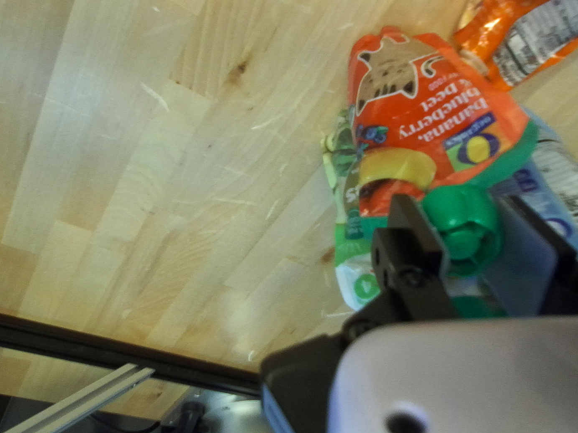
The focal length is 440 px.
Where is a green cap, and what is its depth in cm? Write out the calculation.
Location: (467, 228)
Edge pixels: (451, 186), (483, 267)
Apparent size = √((483 − 451)² + (267 − 186)²) = 87 px
Actual size ≈ 3.0 cm
Depth = focal length × actual size ÷ apparent size = 440 × 3.0 ÷ 87 = 15.2 cm
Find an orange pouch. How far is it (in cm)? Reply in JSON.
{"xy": [538, 42], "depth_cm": 25.0}
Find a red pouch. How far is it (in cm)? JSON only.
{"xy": [433, 126], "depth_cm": 19.4}
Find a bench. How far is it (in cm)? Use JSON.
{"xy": [98, 167], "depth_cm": 29.1}
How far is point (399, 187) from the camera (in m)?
0.189
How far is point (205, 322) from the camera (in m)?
0.418
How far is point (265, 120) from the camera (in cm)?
27.7
